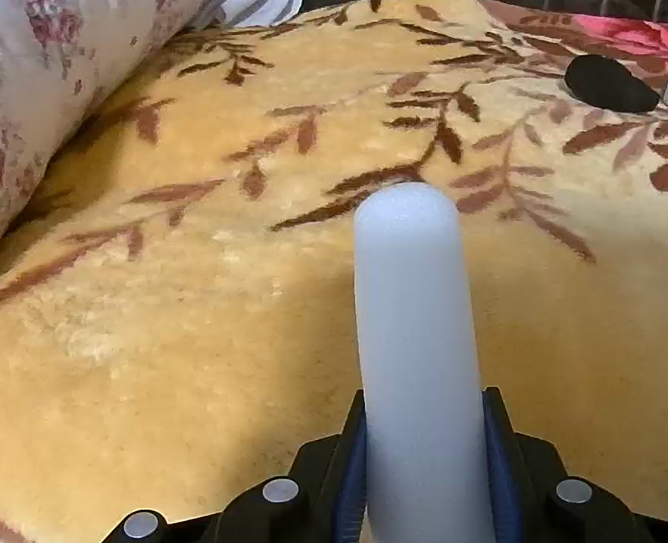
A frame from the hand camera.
Camera-to-pixel 574,242 range? (in centimeters)
Answer:
21.4 cm
Camera-to-pixel 326,530 range? (in centimeters)
Answer:
7.1 cm
Camera-to-pixel 124,360 range? (in centimeters)
Answer:
16.7 cm
Camera-to-pixel 165,329 range? (in centimeters)
Answer:
17.9 cm
Camera-to-pixel 629,36 range? (in centimeters)
Answer:
52.2 cm
Camera-to-pixel 432,226 range? (in centimeters)
Answer:
12.2 cm
Work out how far pixel 629,36 is from pixel 444,483. (in centimeters)
Answer:
71.0 cm
